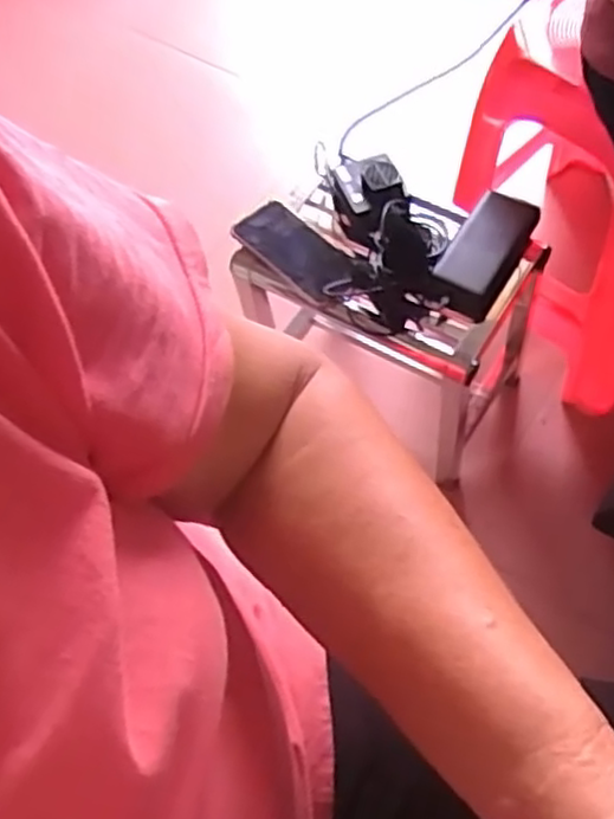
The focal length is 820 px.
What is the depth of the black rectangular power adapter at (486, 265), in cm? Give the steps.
Edges: (518, 199), (449, 309)
Real size ~ 15.0 cm
Size in the image = sqrt((518 - 449)**2 + (309 - 199)**2) = 130 px
Depth = focal length * real size / size in the image = 820 * 15.0 / 130 = 94.6 cm
